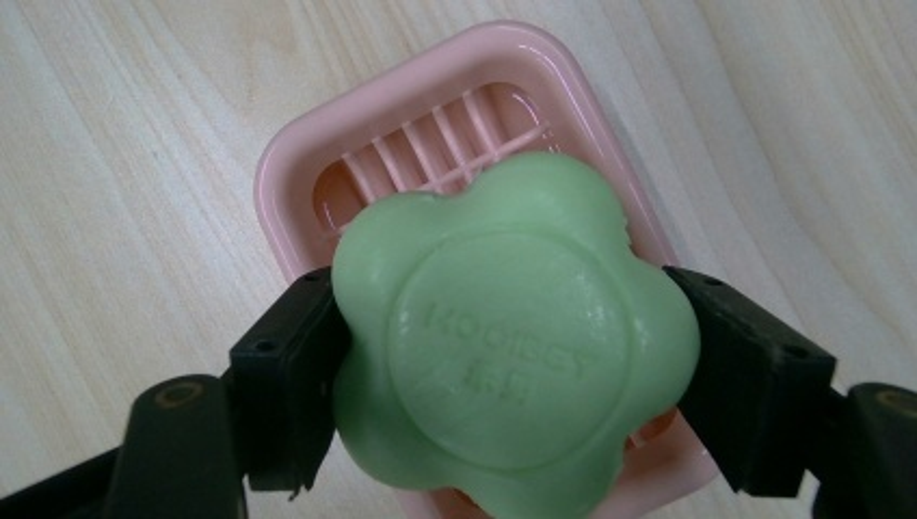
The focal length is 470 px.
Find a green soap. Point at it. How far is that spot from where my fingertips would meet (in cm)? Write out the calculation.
Where the fingertips would meet: at (494, 286), depth ≈ 11.2 cm
Green soap: at (526, 340), depth ≈ 6.9 cm
Ahead = object depth - fingertip depth = 6.9 - 11.2 = -4.3 cm
Right of the fingertips ≈ 0.1 cm
Down from the fingertips ≈ 0.5 cm
Total distance = √(ahead² + right² + down²) = √((-4.3)² + 0.1² + 0.5²) = 4.3 cm
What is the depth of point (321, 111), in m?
0.112
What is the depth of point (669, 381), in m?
0.071
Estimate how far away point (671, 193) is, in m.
0.141
